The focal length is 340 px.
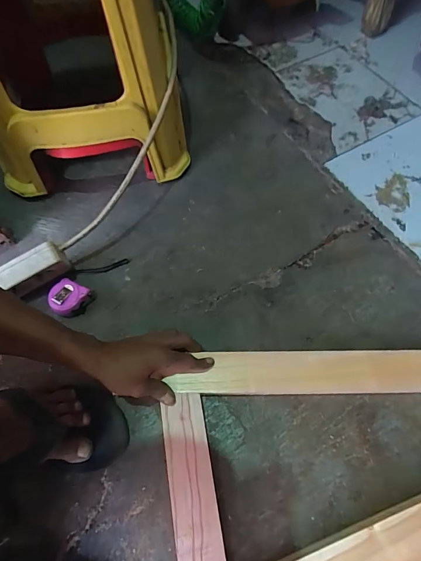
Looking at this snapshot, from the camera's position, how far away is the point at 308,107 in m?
0.776

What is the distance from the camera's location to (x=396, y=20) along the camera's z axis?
91.1 centimetres

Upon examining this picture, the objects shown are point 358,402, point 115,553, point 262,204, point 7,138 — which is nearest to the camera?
point 115,553

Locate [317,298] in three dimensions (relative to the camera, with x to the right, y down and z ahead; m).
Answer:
(0.182, 0.031, 0.572)

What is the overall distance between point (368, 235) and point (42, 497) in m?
0.673

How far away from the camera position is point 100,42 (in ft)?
2.375

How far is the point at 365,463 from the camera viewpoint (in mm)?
465

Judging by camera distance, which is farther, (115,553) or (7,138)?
(7,138)

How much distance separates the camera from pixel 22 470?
45.7cm

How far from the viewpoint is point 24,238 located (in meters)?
0.629

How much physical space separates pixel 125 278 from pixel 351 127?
589mm

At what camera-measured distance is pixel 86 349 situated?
40.9 centimetres

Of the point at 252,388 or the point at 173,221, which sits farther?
the point at 173,221

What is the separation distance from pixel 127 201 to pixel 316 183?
38.2cm

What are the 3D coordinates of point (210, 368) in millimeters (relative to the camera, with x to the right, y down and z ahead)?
(0, 128, 490)

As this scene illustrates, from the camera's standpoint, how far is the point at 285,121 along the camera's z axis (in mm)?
763

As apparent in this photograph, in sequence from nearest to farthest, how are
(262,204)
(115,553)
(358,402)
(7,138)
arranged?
(115,553) → (358,402) → (7,138) → (262,204)

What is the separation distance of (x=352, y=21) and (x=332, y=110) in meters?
0.362

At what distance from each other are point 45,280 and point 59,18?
1.824ft

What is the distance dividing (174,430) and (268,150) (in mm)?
592

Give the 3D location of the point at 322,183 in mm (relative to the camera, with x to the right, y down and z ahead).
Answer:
(229, -199, 686)

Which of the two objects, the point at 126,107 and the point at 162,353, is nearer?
the point at 162,353

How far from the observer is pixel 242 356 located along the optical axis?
0.501 metres
